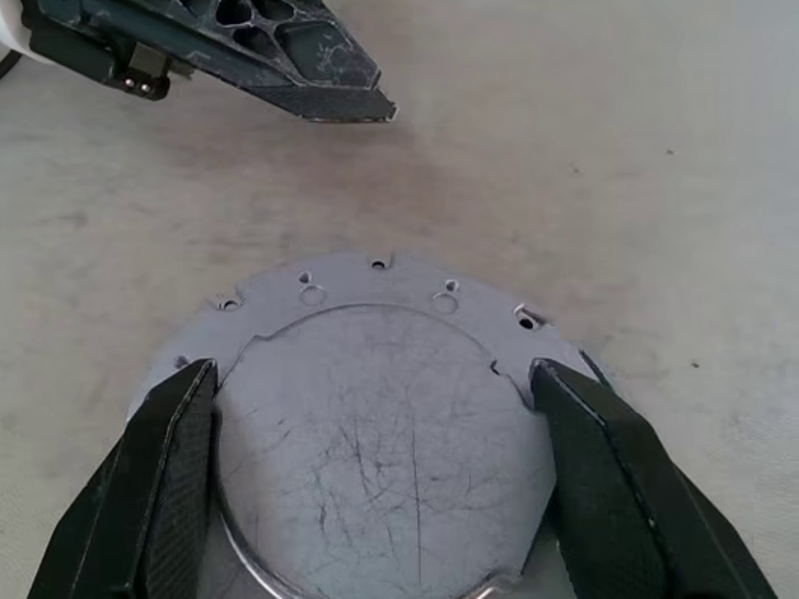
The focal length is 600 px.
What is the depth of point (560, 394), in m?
0.091
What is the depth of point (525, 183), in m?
0.153
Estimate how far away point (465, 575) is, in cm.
8.6
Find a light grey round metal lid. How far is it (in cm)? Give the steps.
Pixel: (386, 459)
Edges: (159, 360), (543, 506)
Size in pixels = sqrt((543 - 159)^2 + (506 - 360)^2) = 411 px
Actual size: about 6.9 cm
Distance from the camera = focal length * actual size / size in pixels = 600 * 6.9 / 411 = 10.1 cm
